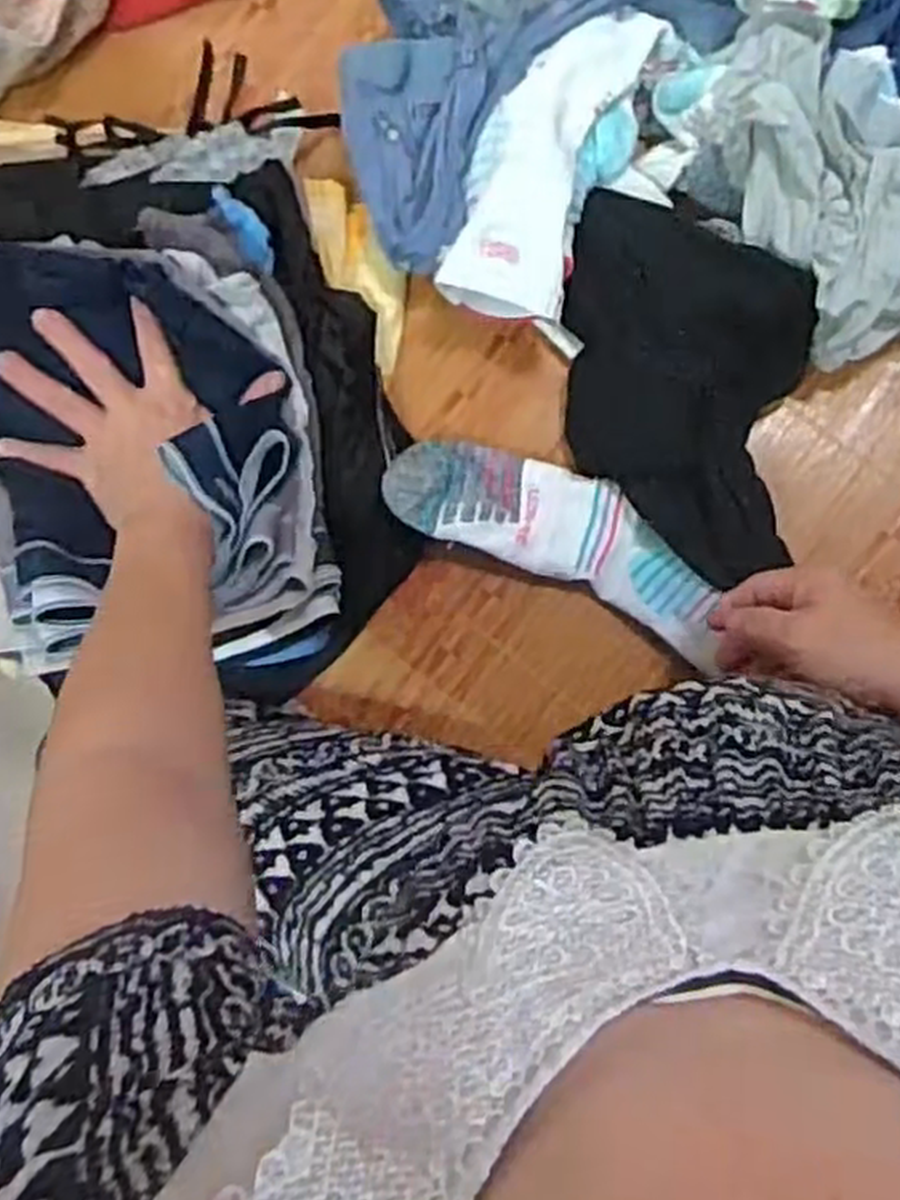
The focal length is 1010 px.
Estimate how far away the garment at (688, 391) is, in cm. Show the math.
Endpoints: (738, 242), (706, 581)
Actual size ≈ 22.0 cm
Size in pixels = √((738 − 706)² + (581 − 242)²) = 341 px
Depth = focal length × actual size / size in pixels = 1010 × 22.0 / 341 = 65.2 cm
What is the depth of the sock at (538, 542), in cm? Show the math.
Endpoints: (383, 477), (716, 643)
Actual size ≈ 24.7 cm
Size in pixels = √((716 − 383)² + (643 − 477)²) = 372 px
Depth = focal length × actual size / size in pixels = 1010 × 24.7 / 372 = 67.1 cm
